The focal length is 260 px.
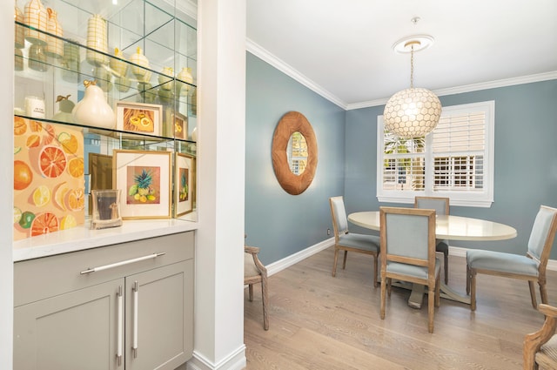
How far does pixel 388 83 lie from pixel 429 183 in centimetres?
175

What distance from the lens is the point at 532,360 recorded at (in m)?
1.20

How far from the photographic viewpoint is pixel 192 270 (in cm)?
150

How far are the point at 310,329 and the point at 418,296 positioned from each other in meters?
1.15

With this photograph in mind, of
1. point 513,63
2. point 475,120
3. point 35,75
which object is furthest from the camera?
point 475,120

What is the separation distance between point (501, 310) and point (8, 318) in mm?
3319

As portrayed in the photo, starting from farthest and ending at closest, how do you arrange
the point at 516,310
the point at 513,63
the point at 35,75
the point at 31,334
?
the point at 513,63 → the point at 516,310 → the point at 35,75 → the point at 31,334

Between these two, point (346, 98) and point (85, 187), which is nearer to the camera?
point (85, 187)

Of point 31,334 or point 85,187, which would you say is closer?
point 31,334

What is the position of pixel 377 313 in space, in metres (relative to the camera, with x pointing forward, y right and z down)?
(2.24, 0.86, 1.12)

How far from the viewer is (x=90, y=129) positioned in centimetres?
130

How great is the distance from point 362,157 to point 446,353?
350cm

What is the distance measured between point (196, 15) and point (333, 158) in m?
3.36

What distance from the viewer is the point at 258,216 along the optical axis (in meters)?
2.96

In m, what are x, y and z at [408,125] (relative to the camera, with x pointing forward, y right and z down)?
(2.51, 1.27, -0.58)

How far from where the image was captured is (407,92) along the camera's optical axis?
252cm

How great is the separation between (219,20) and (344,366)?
85.5 inches

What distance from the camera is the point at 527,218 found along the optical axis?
3553mm

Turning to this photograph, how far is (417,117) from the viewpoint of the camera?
246 cm

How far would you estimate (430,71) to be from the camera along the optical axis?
339cm

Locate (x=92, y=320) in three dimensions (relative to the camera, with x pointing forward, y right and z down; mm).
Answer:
(1105, -801, 585)

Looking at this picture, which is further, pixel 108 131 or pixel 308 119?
pixel 308 119

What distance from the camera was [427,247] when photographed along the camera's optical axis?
2020mm
